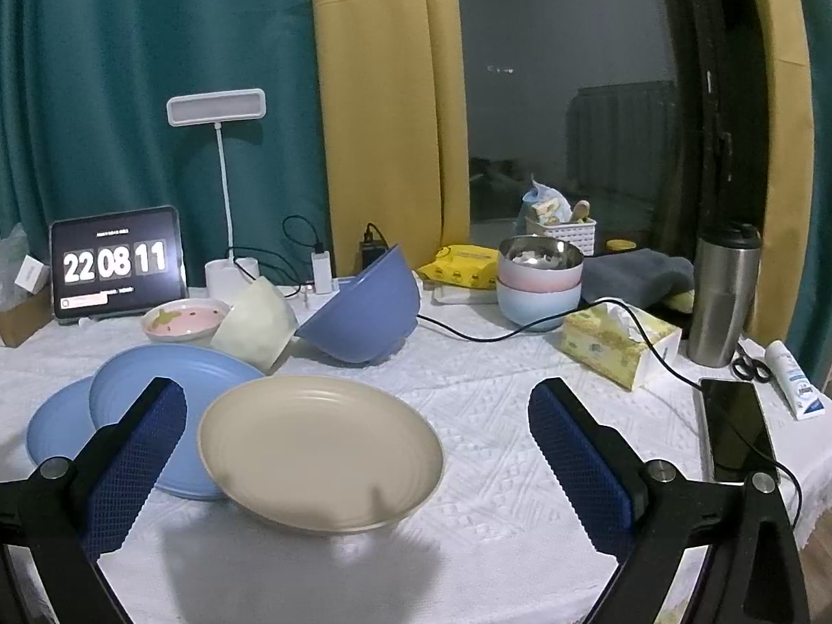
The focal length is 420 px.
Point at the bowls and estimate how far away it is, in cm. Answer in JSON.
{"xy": [361, 314], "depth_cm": 41.0}
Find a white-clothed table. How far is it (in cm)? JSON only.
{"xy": [498, 426], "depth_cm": 34.0}
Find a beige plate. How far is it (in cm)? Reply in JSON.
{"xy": [320, 454], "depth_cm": 31.5}
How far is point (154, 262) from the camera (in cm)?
63.9
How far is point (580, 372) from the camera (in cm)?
39.5
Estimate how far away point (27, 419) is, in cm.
33.6
